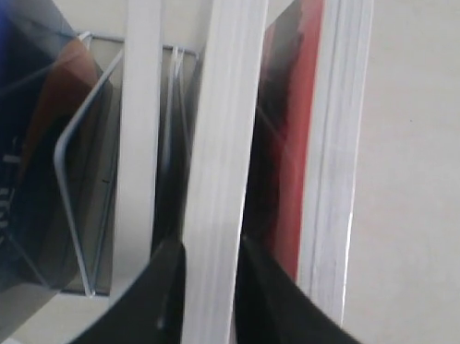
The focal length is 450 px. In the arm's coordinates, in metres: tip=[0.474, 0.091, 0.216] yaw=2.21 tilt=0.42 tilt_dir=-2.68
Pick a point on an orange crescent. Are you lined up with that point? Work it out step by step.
Orange crescent: pixel (61, 78)
Spot straight below the gripper: (210, 260)
Gap right in the image ≈ -0.064 m
Gap up in the image ≈ 0.069 m
Image right, in the arm's axes = (cos(yaw), sin(yaw)) = (cos(2.21), sin(2.21)) = (-0.597, 0.803)
Image up, in the arm's axes = (-sin(yaw), cos(yaw)) = (-0.803, -0.597)
Move = gap right · image right + gap up · image up = -0.064 · (-0.597, 0.803) + 0.069 · (-0.803, -0.597) = (-0.017, -0.093) m
Target = tip + move = (0.474, 0.091) + (-0.017, -0.093) = (0.457, -0.002) m
Length of the move = √((-0.017)² + (-0.093)²) = 0.095 m
Lined up (within 0.02 m)? 0.095 ≥ 0.02, so no
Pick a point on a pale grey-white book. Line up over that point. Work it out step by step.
Pale grey-white book: pixel (232, 85)
Spot straight below the gripper: (210, 260)
Gap right in the image ≈ 0.006 m
Gap up in the image ≈ 0.052 m
Image right, in the arm's axes = (cos(yaw), sin(yaw)) = (cos(2.21), sin(2.21)) = (-0.597, 0.803)
Image up, in the arm's axes = (-sin(yaw), cos(yaw)) = (-0.803, -0.597)
Move = gap right · image right + gap up · image up = 0.006 · (-0.597, 0.803) + 0.052 · (-0.803, -0.597) = (-0.045, -0.026) m
Target = tip + move = (0.474, 0.091) + (-0.045, -0.026) = (0.429, 0.065) m
Length of the move = √((-0.045)² + (-0.026)²) = 0.052 m
Lined up to begin with (within 0.02 m)? 0.052 ≥ 0.02, so no
